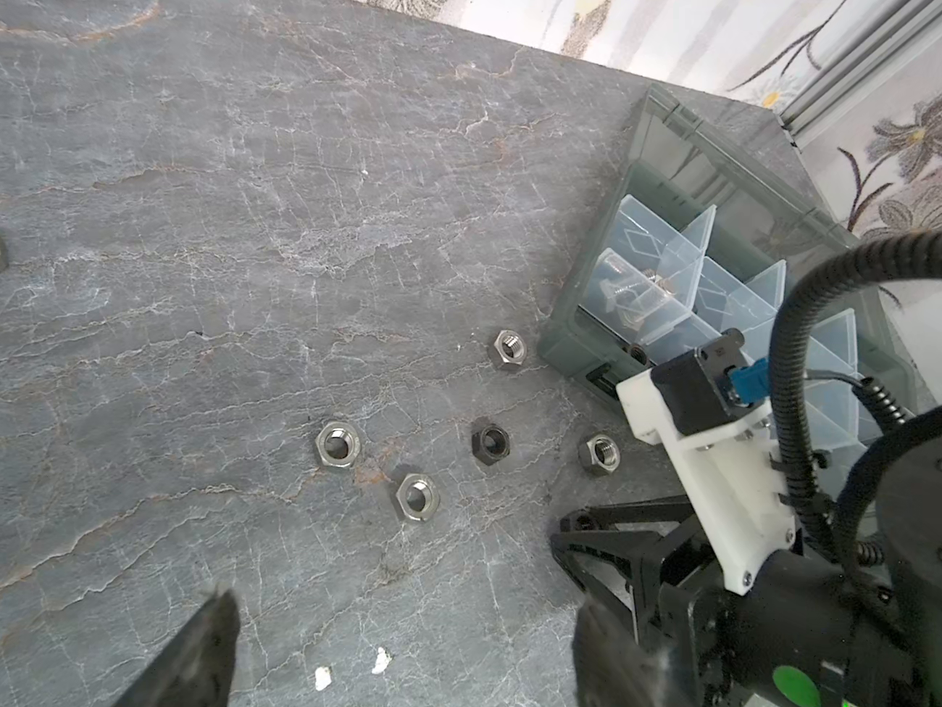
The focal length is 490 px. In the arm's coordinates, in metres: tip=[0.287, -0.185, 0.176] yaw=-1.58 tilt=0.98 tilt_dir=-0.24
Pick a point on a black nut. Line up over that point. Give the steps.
Black nut: pixel (488, 438)
Going straight down, the gripper lands at: (284, 617)
Gap right in the picture ≈ 0.117 m
Gap up in the picture ≈ 0.094 m
Picture right, in the arm's axes = (cos(yaw), sin(yaw)) = (cos(-1.58), sin(-1.58)) = (-0.009, -1.000)
Picture up, in the arm's axes = (-sin(yaw), cos(yaw)) = (1.000, -0.009)
Move = gap right × picture right + gap up × picture up = 0.117 × (-0.009, -1.000) + 0.094 × (1.000, -0.009) = (0.093, -0.118) m
New position = tip + move = (0.287, -0.185) + (0.093, -0.118) = (0.380, -0.303) m
Length of the move = √(0.093² + (-0.118)²) = 0.150 m
Lined up already (within 0.02 m)? 0.150 ≥ 0.02, so no
